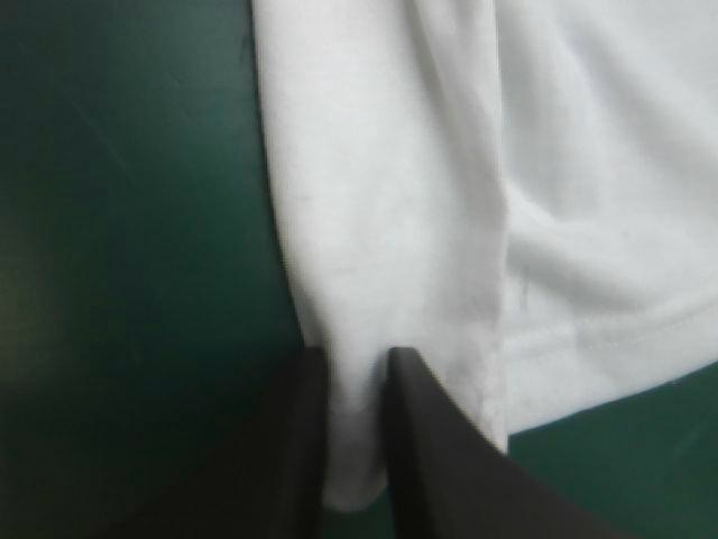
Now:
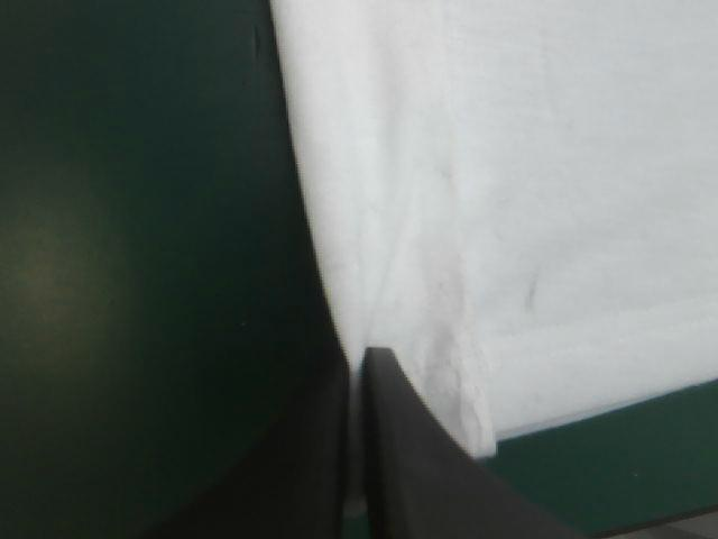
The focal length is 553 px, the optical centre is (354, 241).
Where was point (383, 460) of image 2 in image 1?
on the gripper
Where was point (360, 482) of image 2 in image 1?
on the gripper
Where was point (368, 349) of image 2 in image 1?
on the gripper
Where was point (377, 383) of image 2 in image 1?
on the gripper
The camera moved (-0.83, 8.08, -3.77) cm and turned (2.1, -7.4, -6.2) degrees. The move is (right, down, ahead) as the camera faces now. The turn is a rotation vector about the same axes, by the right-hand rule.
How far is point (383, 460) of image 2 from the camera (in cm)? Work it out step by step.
Same point in image 1: it moves with the camera, so can't triangulate
Depth ~ 7.7 cm
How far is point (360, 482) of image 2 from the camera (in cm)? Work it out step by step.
Same point in image 1: it moves with the camera, so can't triangulate
Depth ~ 10.7 cm
